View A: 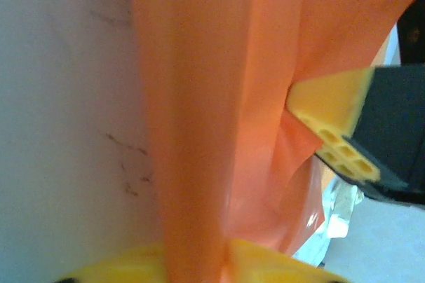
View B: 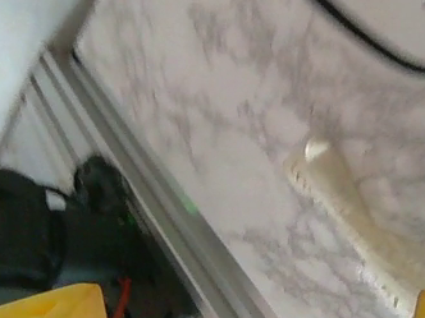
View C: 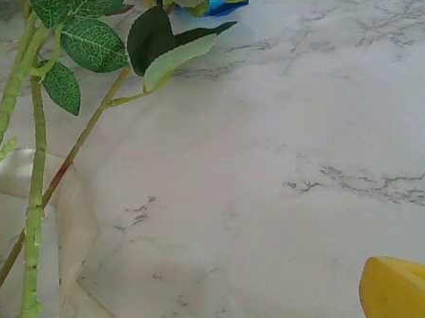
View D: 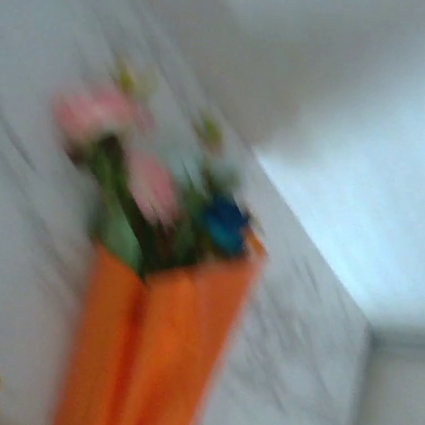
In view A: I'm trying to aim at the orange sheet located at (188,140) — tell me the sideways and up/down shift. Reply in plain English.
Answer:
The planar move that aligns the end effector with the orange sheet located at (188,140) is 5 mm to the left and 40 mm up.
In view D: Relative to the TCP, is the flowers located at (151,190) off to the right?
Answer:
No.
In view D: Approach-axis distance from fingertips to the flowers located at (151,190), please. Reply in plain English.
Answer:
For the fingertips to be even with the flowers located at (151,190), the arm must advance 289 mm.
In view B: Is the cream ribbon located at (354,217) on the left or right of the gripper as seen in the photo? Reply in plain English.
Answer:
Relative to my fingers, the cream ribbon located at (354,217) is on my right.
